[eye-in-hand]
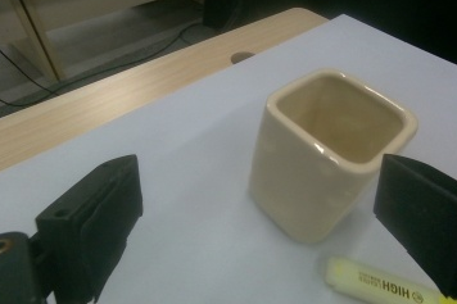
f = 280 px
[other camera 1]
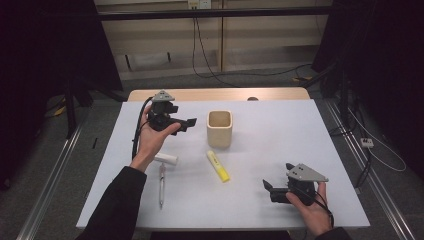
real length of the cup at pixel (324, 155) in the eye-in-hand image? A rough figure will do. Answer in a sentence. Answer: In the real world, the longest dimension of the cup at pixel (324, 155) in the eye-in-hand image is about 125 millimeters.
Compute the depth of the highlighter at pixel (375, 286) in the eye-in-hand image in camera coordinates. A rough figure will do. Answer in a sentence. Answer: Looking through the camera, the highlighter at pixel (375, 286) in the eye-in-hand image is about 201 millimeters away.
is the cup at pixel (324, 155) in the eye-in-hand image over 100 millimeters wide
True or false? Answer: False
